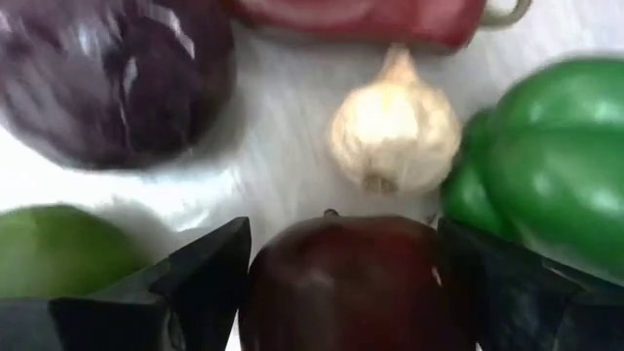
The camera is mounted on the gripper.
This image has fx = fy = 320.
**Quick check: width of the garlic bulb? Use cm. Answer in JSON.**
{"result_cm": 4.0}

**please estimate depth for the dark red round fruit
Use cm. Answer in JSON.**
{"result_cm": 7.4}

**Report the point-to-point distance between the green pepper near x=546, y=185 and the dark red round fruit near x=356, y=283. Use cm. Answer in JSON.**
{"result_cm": 5.9}

